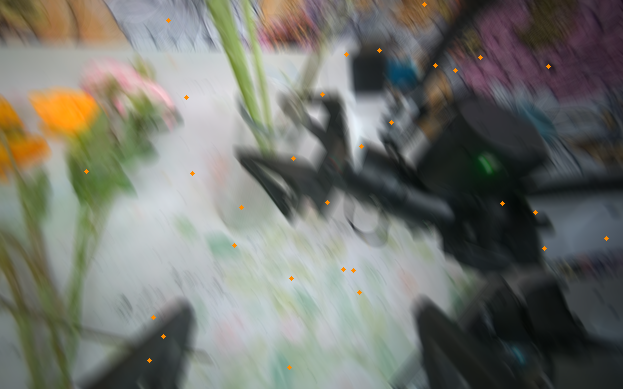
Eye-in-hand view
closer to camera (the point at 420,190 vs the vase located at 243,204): the point at 420,190
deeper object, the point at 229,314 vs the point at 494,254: the point at 229,314
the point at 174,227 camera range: 31.9 centimetres
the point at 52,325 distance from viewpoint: 22.4 centimetres
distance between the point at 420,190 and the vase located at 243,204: 21.1 centimetres
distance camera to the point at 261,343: 29.5 centimetres
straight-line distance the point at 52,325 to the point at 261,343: 21.2 centimetres
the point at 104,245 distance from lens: 28.0 centimetres
